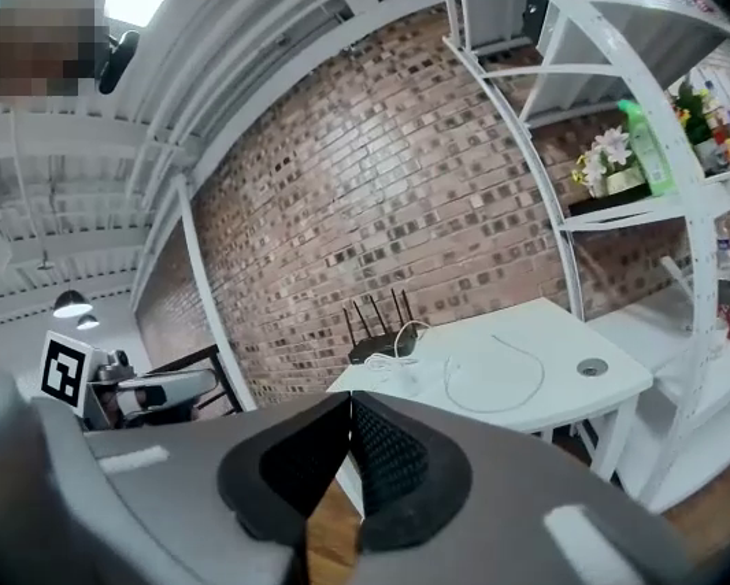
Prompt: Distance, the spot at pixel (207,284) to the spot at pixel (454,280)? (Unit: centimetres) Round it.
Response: 168 cm.

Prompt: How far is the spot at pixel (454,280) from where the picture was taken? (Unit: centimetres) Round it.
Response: 82 cm.

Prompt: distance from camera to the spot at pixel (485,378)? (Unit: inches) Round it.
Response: 16 in.

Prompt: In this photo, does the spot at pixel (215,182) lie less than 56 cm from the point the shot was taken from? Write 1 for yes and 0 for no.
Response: 0

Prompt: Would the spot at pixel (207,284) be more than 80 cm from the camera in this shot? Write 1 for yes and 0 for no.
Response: 1

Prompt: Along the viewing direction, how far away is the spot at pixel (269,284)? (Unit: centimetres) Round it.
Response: 124 cm.

